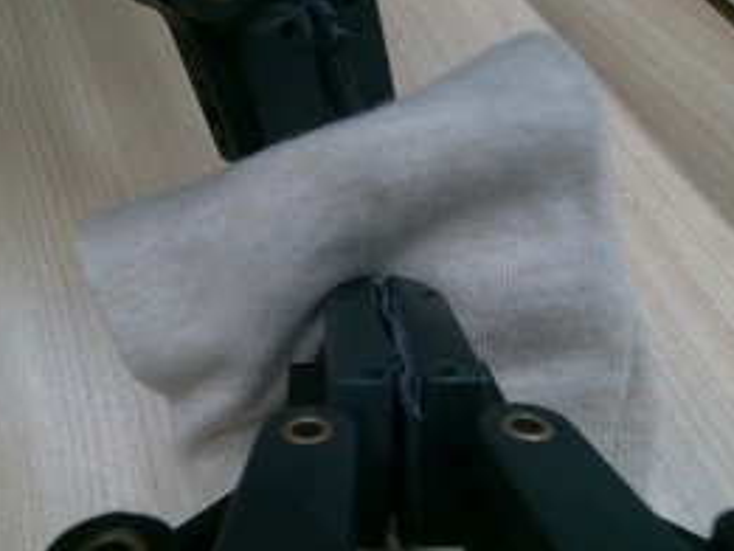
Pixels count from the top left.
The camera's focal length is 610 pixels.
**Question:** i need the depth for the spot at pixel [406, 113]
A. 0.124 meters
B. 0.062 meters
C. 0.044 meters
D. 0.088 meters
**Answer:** D

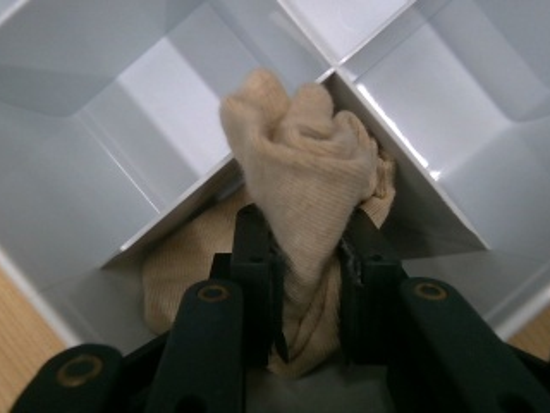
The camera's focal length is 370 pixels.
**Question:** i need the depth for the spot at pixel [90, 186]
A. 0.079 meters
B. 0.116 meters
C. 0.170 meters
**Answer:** B

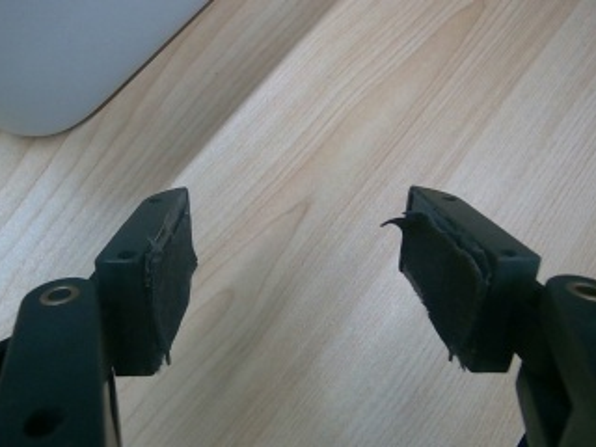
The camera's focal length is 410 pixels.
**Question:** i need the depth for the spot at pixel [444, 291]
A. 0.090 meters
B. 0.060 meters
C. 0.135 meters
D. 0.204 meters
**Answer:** A

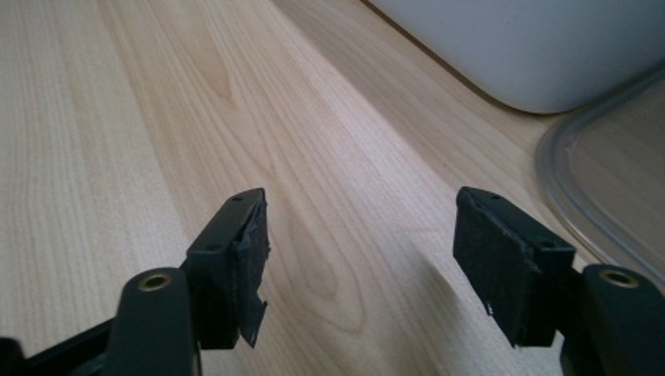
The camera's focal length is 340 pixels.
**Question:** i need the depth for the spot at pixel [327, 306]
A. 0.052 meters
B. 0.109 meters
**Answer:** B

